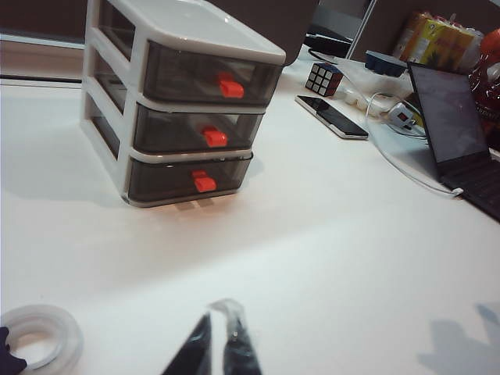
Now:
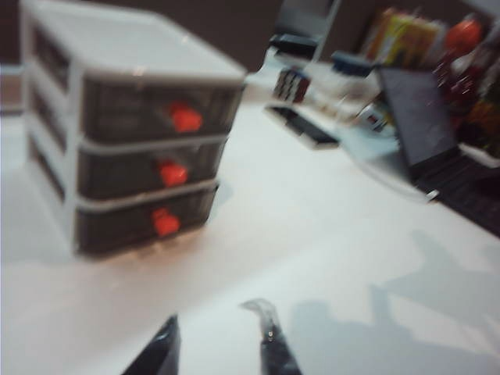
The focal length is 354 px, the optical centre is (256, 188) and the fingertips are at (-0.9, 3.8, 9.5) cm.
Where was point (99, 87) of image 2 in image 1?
[159, 51]
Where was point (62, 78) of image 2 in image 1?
[121, 48]
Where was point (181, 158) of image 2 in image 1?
[221, 125]
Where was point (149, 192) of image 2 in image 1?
[193, 152]
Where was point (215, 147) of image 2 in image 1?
[252, 120]
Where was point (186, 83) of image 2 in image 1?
[233, 56]
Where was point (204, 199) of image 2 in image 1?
[239, 166]
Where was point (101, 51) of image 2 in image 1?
[162, 21]
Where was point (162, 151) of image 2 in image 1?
[206, 116]
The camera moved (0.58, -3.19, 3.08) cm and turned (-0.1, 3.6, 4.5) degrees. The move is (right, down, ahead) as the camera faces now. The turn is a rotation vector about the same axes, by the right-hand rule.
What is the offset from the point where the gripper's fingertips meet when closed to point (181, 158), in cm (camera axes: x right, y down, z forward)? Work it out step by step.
Match in image 1: (221, 125)
Lens distortion: small
With the camera's turn undone = (221, 125) rotated by (0.1, -3.6, -4.5) degrees = (193, 128)
Parallax in y = 128 - 158 = -30 px
Pixels from centre = 128 - 188 = -60 px
Depth = (focal length · move down - pixels from centre · move ahead) / parallax = (354 · (-3.19) - (-60) · 3.08) / (-30) = (-1129.26 - (-184.8)) / (-30) = -944.46 / (-30) = 31.5 cm
Right of the camera = (x - centre x) · depth / focal length = (181 - 256) · 31.5 / 354 = -6.7 cm
Down from the camera = (y - centre y) · depth / focal length = (158 - 188) · 31.5 / 354 = -2.7 cm
Offset = (right, down, depth) - fingertips = (-6.7, -2.7, 31.5) - (-0.9, 3.8, 9.5) = (-5.8, -6.5, 22.0) cm
Between the fingers? no
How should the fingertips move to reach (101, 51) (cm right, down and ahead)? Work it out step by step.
Match in image 1: (162, 21)
Lens distortion: small
With the camera's turn undone = (162, 21) rotated by (0.1, -3.6, -4.5) degrees = (124, 26)
Parallax in y = 26 - 51 = -25 px
Pixels from centre = 26 - 188 = -162 px
Depth = (focal length · move down - pixels from centre · move ahead) / parallax = (354 · (-3.19) - (-162) · 3.08) / (-25) = (-1129.26 - (-498.96)) / (-25) = -630.3 / (-25) = 25.2 cm
Right of the camera = (x - centre x) · depth / focal length = (101 - 256) · 25.2 / 354 = -11.0 cm
Down from the camera = (y - centre y) · depth / focal length = (51 - 188) · 25.2 / 354 = -9.8 cm
Offset = (right, down, depth) - fingertips = (-11.0, -9.8, 25.2) - (-0.9, 3.8, 9.5) = (-10.1, -13.6, 15.7) cm
Between the fingers? no
